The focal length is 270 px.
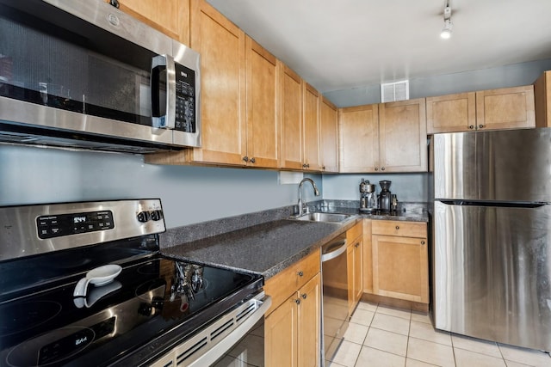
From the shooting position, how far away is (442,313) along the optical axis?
215cm

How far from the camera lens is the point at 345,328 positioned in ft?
6.92

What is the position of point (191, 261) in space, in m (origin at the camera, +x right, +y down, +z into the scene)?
(-0.37, 0.35, 1.18)

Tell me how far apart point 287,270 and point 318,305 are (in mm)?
521

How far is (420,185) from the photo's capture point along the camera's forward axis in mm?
2973

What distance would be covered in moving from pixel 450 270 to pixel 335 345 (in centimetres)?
111

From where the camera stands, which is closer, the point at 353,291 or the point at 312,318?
the point at 312,318

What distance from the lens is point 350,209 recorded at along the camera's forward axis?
3.22 metres

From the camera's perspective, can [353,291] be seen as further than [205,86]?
Yes

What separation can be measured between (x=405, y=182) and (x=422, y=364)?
71.5 inches

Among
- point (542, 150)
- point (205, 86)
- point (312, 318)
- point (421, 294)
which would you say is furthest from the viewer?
point (421, 294)

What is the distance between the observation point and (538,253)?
1881 mm

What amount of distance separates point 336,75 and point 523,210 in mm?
1990

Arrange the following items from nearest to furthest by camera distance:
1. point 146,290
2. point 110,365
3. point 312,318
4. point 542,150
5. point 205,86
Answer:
point 110,365 < point 146,290 < point 205,86 < point 312,318 < point 542,150

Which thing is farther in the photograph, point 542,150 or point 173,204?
point 542,150

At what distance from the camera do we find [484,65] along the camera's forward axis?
261 centimetres

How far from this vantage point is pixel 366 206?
3014 millimetres

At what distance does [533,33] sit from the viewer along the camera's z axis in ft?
6.66

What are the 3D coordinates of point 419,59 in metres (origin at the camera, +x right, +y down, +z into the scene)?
(1.33, -1.15, 2.46)

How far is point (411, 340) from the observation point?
81.5 inches

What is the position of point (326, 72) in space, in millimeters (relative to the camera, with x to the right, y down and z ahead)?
(531, -1152, 2768)

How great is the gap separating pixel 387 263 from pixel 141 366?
2451 millimetres

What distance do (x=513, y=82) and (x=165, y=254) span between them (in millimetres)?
3394
